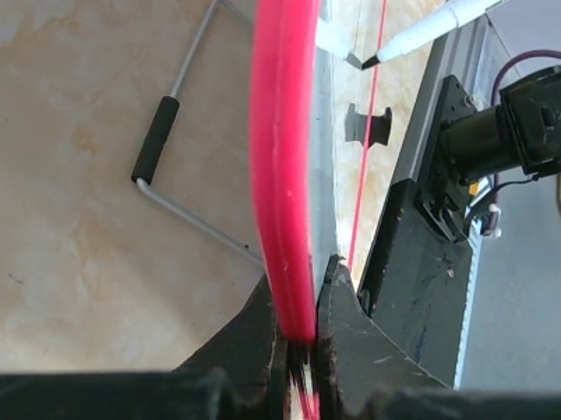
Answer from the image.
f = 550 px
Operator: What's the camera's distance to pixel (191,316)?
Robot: 28.3 centimetres
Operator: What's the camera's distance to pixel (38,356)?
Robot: 22.4 centimetres
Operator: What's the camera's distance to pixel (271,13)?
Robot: 6.9 centimetres
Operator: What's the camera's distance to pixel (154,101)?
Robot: 29.7 centimetres
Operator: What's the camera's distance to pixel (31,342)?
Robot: 22.4 centimetres
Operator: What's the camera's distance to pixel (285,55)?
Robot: 6.9 centimetres
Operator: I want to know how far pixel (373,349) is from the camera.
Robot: 8.8 centimetres
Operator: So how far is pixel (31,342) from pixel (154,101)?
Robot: 13.8 centimetres
